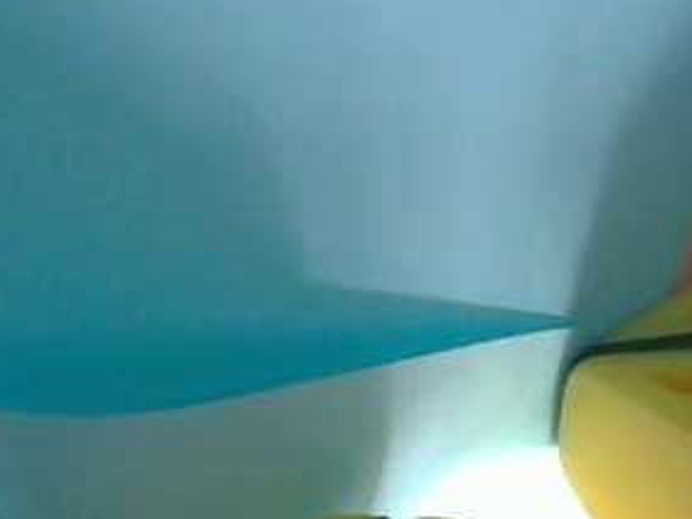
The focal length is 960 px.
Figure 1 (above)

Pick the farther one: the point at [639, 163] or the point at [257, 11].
the point at [639, 163]
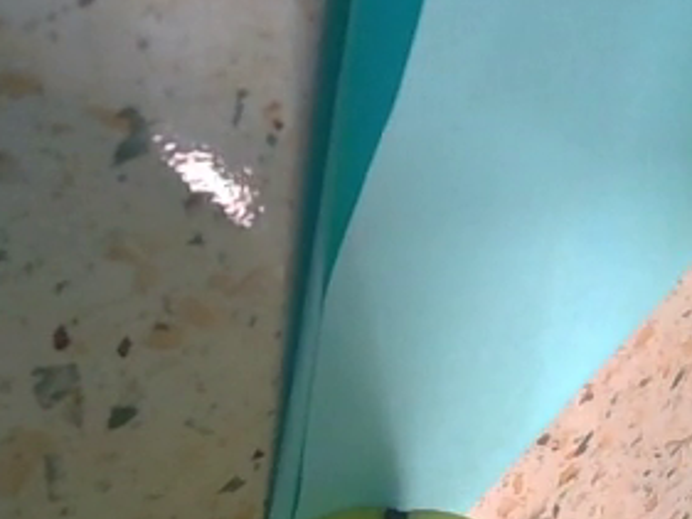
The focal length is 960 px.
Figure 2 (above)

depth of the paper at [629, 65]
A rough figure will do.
approximately 8 cm
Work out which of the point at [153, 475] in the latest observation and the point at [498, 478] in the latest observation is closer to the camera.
the point at [153, 475] in the latest observation
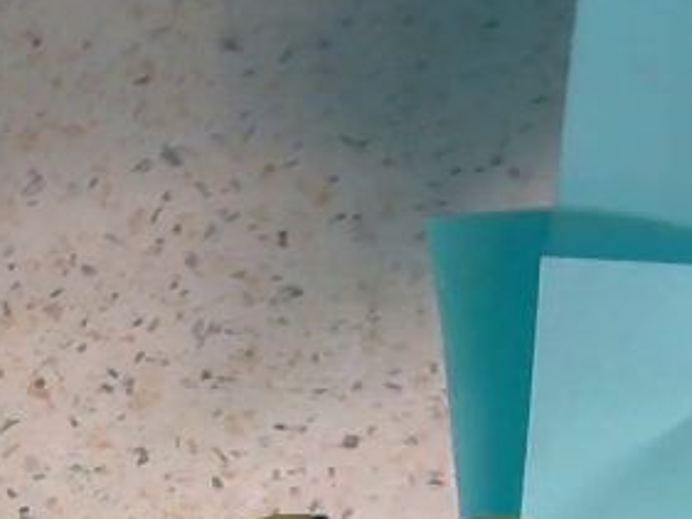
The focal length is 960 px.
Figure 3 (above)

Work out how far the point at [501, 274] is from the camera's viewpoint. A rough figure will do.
approximately 14 cm
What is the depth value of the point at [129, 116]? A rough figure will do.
approximately 19 cm
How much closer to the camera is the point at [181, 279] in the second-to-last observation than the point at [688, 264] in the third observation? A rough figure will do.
6 cm
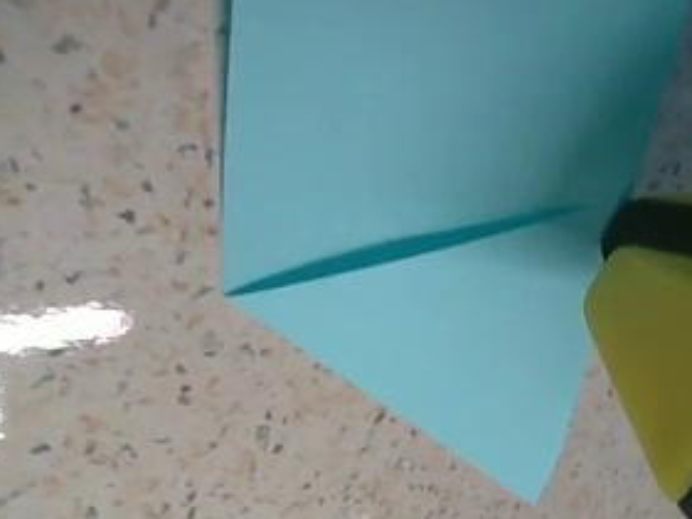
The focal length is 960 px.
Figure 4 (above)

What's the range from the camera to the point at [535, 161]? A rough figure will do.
approximately 18 cm
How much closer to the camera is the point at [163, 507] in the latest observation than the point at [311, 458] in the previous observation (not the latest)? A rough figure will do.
5 cm
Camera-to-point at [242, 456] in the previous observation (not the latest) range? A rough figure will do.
approximately 21 cm
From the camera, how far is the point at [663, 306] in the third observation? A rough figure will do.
approximately 12 cm
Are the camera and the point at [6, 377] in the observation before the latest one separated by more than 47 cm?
no
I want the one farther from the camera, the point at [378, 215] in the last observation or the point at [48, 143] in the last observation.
the point at [378, 215] in the last observation
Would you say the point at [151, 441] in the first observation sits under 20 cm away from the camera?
yes
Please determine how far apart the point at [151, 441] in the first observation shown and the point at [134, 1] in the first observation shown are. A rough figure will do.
approximately 4 cm
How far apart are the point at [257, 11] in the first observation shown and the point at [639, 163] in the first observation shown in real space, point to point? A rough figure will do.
approximately 5 cm
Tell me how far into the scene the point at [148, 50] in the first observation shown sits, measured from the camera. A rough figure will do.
approximately 7 cm
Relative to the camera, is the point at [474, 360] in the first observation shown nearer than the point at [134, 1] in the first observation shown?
no
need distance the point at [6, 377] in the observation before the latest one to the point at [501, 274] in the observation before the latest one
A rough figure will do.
approximately 10 cm
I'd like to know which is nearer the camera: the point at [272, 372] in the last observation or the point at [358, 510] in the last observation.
the point at [272, 372] in the last observation
